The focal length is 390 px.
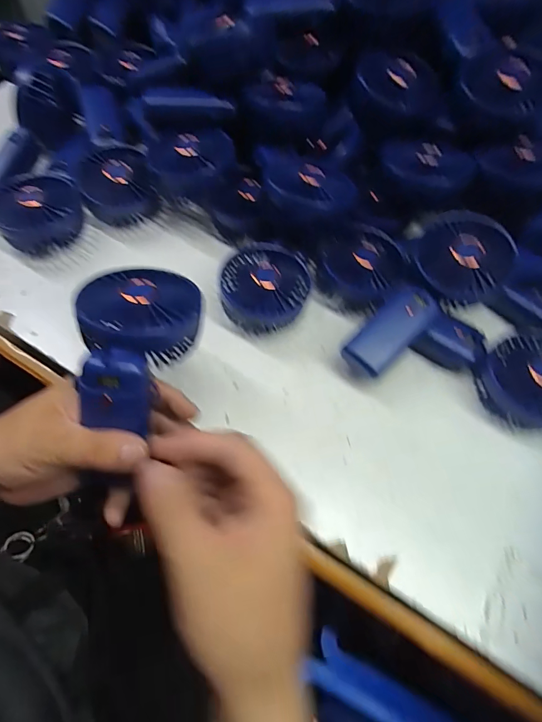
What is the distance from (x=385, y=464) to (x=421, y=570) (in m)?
0.081

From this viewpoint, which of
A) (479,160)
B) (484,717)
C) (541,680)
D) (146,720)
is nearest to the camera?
(541,680)

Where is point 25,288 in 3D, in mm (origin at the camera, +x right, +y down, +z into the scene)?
(-253, -75, 385)

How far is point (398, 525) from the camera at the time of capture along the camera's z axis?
0.320 m

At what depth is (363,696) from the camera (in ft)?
1.387

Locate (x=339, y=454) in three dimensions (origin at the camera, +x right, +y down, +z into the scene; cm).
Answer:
(5.8, 8.0, 33.9)

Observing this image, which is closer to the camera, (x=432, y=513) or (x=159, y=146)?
(x=432, y=513)

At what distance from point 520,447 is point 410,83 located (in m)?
0.370

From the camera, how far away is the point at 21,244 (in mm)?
382

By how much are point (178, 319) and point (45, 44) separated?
21.60 inches

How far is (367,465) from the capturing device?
33.8cm

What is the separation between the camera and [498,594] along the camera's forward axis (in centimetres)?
30.4

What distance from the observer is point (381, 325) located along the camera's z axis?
1.144 feet

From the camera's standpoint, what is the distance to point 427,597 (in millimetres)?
296

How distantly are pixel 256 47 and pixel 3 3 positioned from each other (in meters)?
0.608

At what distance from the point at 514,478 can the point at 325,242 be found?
0.281 metres

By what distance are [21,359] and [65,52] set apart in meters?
0.438

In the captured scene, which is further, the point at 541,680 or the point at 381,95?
the point at 381,95

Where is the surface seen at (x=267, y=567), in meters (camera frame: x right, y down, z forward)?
(-0.002, 0.096, 0.184)

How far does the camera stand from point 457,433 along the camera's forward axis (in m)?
0.358

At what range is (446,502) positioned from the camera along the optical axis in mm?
334

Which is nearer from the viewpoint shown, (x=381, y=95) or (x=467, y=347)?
(x=467, y=347)

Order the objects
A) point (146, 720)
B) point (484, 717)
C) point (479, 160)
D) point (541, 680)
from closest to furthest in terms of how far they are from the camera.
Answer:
point (541, 680) < point (146, 720) < point (479, 160) < point (484, 717)
